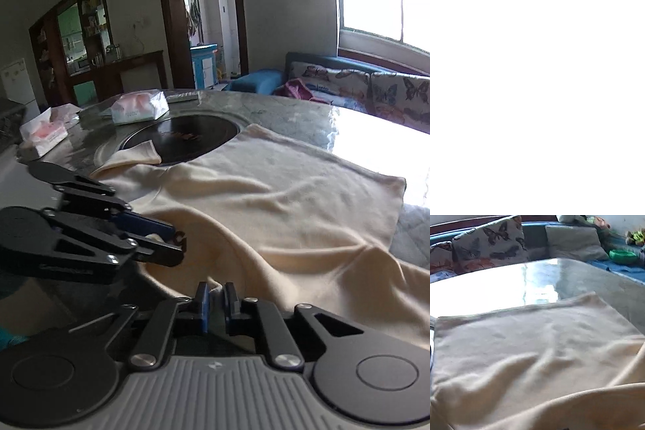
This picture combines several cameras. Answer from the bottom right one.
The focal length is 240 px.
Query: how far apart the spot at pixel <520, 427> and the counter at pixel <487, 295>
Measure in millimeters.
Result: Somewhere around 348 mm.
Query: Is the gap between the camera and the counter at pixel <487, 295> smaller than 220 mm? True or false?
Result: False.
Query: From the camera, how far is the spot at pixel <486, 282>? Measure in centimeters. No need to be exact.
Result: Estimated at 55 cm.
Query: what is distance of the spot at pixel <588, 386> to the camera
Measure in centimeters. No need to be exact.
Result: 22 cm, roughly.
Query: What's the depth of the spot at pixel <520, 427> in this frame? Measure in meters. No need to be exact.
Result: Looks like 0.16 m.
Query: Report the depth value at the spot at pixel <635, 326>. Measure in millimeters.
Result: Looks like 350 mm.
